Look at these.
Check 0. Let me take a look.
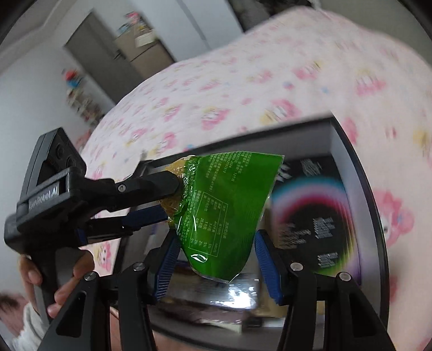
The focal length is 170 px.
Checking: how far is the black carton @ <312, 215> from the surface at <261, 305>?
122 mm
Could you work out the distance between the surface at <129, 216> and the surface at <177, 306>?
130 mm
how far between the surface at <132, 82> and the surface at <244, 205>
2898 mm
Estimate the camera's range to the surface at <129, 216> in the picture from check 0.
164 mm
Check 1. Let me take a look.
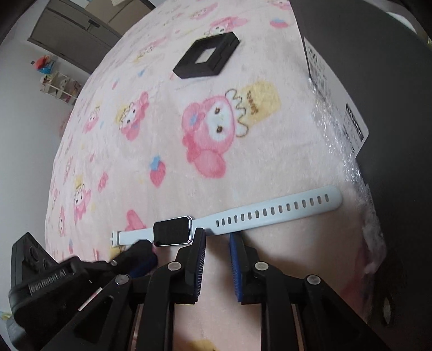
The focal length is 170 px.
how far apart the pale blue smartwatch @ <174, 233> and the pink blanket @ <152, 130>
132 mm
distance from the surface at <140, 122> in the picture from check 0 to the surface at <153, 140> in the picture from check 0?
215 mm
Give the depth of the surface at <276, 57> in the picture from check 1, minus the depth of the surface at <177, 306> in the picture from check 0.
-29 mm
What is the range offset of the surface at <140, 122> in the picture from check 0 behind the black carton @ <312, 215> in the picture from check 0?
466 mm
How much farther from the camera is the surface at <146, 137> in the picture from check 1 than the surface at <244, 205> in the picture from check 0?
93 mm
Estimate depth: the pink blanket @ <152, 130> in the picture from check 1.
201 mm
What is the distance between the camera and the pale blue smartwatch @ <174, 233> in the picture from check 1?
134 mm
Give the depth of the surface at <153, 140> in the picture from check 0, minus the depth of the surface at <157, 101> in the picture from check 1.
290 mm
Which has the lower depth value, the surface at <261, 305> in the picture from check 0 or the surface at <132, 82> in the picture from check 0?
the surface at <261, 305> in the picture from check 0
